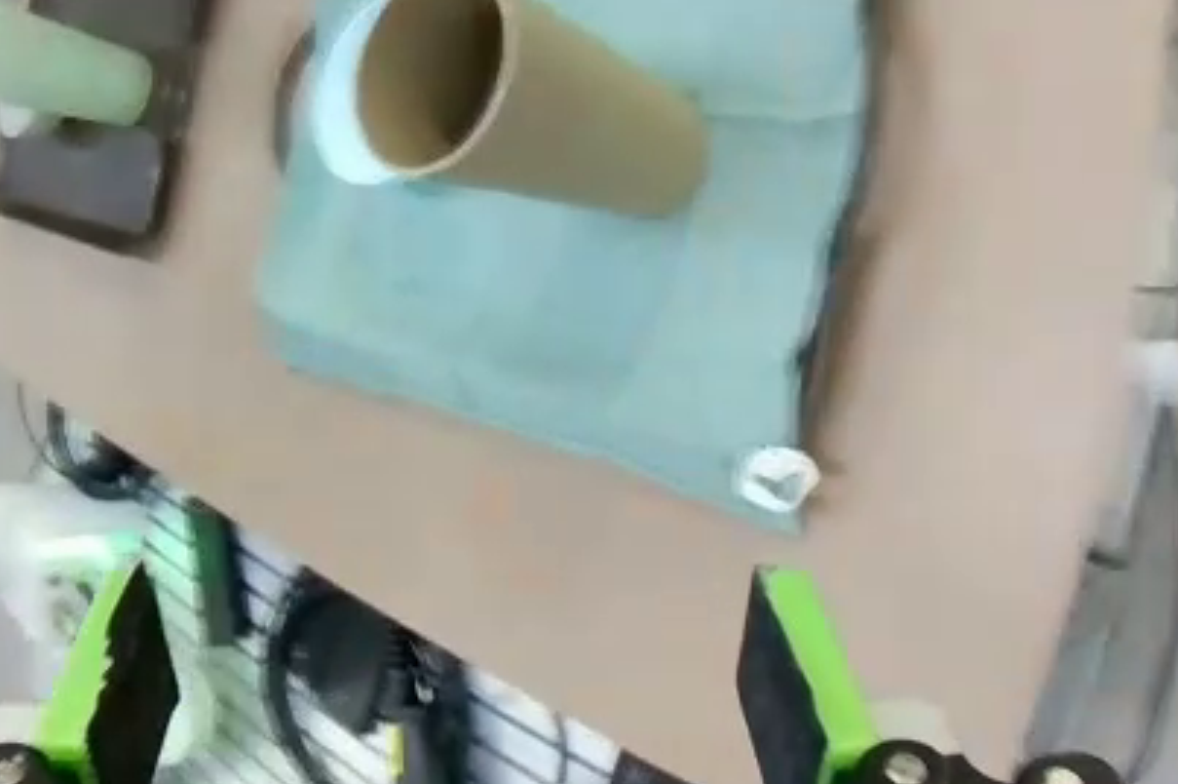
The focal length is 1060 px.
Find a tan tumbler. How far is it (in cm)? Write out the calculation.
Position in the image: (545, 103)
Edges: (518, 194), (549, 6)
Span in the image = √((549 − 518)² + (194 − 6)²) = 191 px
True span ≈ 7.5 cm
Depth = focal length × true span ÷ span in the image = 1060 × 7.5 ÷ 191 = 41.6 cm
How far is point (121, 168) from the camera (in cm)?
90.3
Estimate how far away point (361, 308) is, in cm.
63.2
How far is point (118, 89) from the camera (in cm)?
86.8
